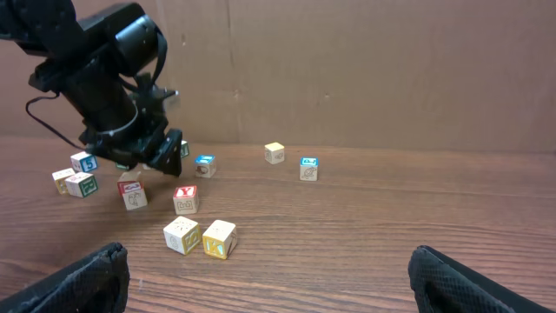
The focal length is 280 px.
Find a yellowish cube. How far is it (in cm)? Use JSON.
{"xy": [221, 234], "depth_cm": 32.8}
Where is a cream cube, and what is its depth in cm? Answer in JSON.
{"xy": [182, 231], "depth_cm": 33.5}
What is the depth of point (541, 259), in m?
0.322
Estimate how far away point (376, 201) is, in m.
0.435
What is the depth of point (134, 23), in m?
0.311
